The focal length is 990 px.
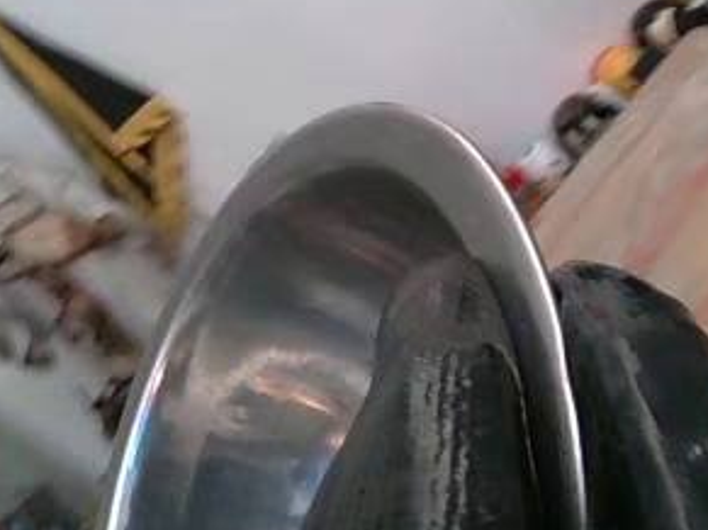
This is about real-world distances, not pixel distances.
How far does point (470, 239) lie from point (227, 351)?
3.42 inches

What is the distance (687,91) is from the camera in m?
1.025

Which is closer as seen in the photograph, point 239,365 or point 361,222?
point 361,222

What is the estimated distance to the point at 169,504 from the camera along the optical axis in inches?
6.94

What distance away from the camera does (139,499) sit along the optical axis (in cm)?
17.7

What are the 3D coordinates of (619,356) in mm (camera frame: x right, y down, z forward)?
(20, 7, 73)

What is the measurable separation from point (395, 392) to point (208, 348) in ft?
0.361

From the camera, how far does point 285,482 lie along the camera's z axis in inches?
6.82

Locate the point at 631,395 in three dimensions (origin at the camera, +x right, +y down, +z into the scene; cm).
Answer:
(2.0, 0.9, 6.9)

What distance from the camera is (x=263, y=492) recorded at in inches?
6.85

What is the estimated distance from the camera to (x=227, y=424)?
17.8 cm

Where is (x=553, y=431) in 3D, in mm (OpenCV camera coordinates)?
(15, 13, 76)

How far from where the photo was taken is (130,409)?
0.184m

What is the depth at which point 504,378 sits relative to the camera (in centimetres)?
7.4

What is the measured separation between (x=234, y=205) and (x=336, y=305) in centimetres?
2.7

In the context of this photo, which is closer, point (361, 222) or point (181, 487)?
point (361, 222)

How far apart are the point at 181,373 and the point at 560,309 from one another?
0.111 m

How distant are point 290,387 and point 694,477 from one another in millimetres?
117

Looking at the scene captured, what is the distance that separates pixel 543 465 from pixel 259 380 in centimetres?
10.6

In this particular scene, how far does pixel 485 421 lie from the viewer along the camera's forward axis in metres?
0.069
